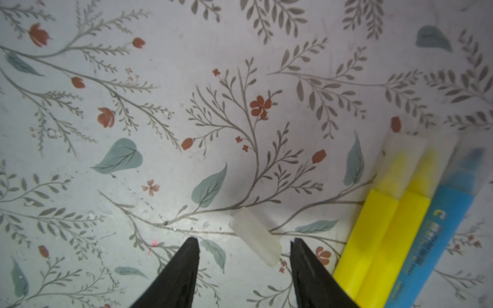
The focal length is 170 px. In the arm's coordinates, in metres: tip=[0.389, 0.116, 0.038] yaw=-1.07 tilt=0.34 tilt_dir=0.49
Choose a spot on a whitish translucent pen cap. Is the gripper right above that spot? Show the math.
Whitish translucent pen cap: at (404, 146)
Going straight down, the gripper lands at: (245, 224)
Gap right in the image ~ 0.101 m
Gap up in the image ~ 0.052 m
Image right, in the arm's axes = (cos(yaw), sin(yaw)) = (cos(-1.07), sin(-1.07)) = (0.480, -0.877)
Image up, in the arm's axes = (-sin(yaw), cos(yaw)) = (0.877, 0.480)
Move = gap right * image right + gap up * image up = 0.101 * (0.480, -0.877) + 0.052 * (0.877, 0.480) = (0.094, -0.064) m
Goal = tip + move = (0.389, 0.116) + (0.094, -0.064) = (0.483, 0.052) m
Distance to move = sqrt(0.094**2 + (-0.064)**2) = 0.114 m
Lined up (within 0.02 m)? 0.114 >= 0.02, so no
